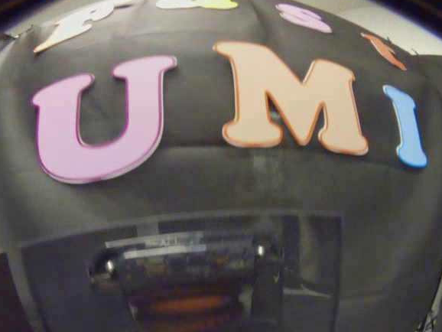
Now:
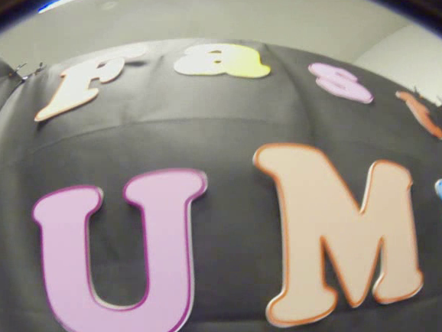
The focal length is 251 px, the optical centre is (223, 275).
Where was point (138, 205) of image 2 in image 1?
[122, 78]
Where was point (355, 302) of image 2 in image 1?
[301, 140]
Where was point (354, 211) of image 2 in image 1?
[297, 83]
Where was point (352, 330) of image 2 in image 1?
[302, 165]
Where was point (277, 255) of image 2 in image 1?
[231, 103]
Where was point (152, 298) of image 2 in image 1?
[129, 132]
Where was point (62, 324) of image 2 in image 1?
[49, 173]
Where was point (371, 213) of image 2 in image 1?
[311, 85]
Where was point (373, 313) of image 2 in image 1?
[322, 157]
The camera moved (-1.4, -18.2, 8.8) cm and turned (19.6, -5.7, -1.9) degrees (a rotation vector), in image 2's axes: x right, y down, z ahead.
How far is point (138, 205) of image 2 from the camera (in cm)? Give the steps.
In image 1: (122, 78)
Lens distortion: too large to triangulate
Estimated depth ≈ 32.7 cm
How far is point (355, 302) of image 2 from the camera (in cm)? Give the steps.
In image 1: (301, 140)
Lens distortion: too large to triangulate
Estimated depth ≈ 36.2 cm
